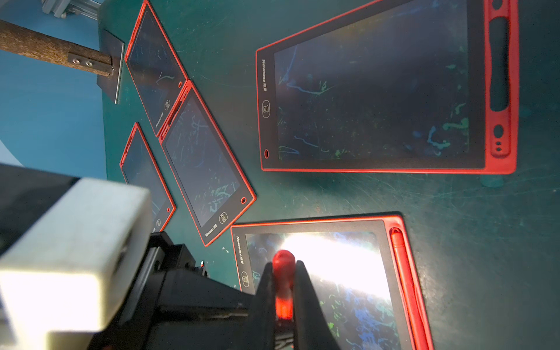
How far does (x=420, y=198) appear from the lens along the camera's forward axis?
168mm

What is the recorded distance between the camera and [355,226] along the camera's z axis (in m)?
0.197

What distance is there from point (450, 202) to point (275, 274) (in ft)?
0.511

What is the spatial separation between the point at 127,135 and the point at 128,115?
0.153 ft

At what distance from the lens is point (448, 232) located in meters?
0.159

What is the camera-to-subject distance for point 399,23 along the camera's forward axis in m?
0.168

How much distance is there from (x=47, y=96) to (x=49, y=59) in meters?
0.133

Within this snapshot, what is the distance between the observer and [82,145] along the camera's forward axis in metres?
0.542

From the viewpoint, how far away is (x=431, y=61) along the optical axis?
15.9cm

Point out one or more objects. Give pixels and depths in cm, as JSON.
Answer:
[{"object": "seated stylus", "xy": [405, 269], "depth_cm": 17.5}]

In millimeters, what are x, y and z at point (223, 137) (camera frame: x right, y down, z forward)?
(-84, -40, 293)

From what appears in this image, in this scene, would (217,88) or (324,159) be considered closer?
(324,159)

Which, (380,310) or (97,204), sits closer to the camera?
(97,204)

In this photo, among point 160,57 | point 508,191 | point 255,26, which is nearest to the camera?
point 508,191

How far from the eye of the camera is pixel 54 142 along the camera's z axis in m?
0.508

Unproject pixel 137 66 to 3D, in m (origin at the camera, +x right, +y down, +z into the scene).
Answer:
(-0.313, -0.204, 0.429)

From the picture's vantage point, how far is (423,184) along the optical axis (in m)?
0.166

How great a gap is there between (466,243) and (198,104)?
1.178 ft
